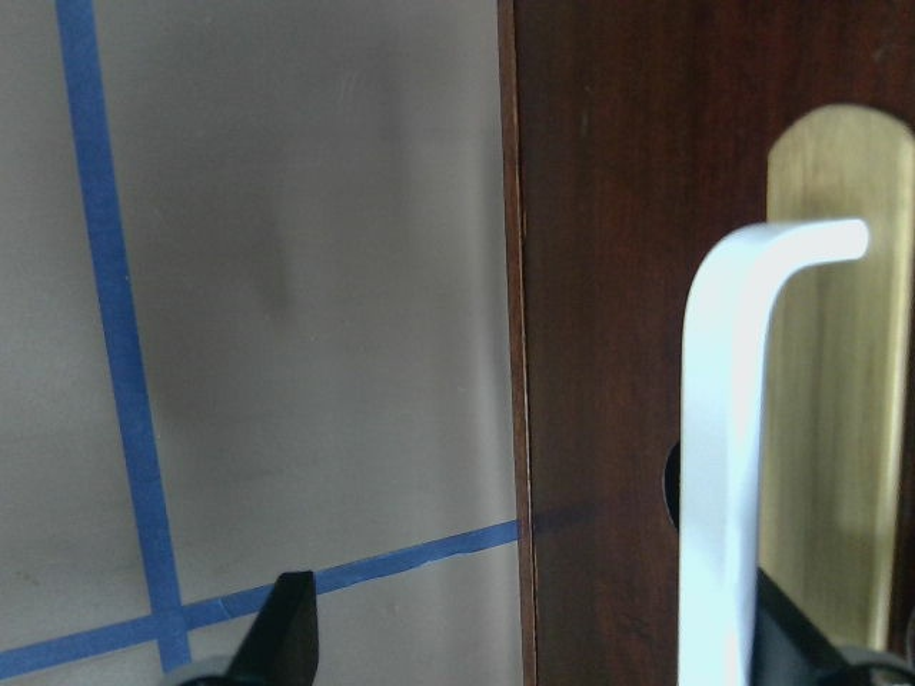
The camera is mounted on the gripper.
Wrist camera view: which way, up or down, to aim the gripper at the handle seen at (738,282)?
Up.
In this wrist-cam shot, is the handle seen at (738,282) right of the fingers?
Yep.
